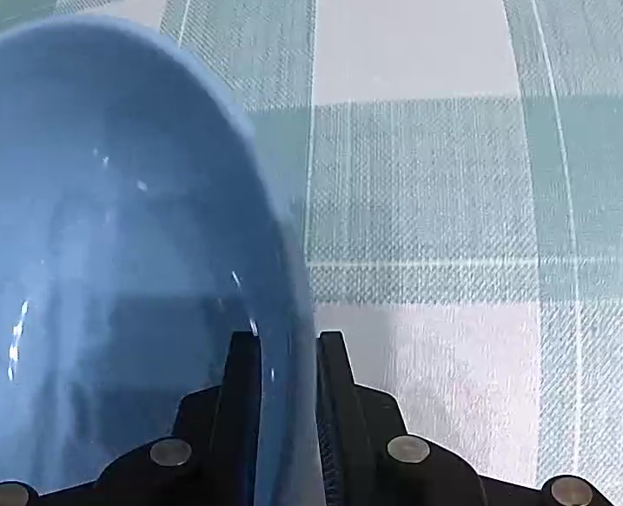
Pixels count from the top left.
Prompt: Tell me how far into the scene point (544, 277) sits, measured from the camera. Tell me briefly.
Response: It's roughly 157 millimeters from the lens.

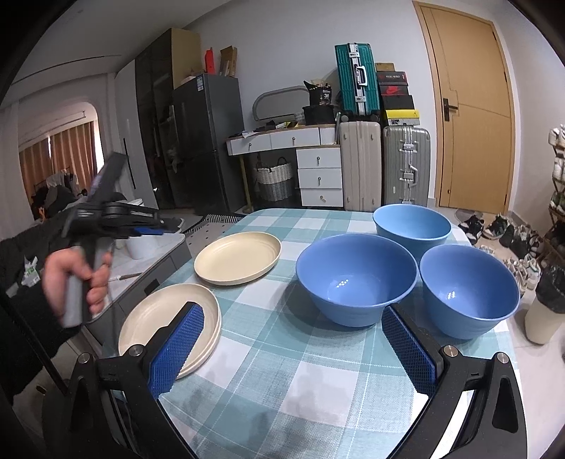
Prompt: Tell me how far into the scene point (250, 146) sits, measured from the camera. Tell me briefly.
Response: It's roughly 1639 millimeters from the lens.

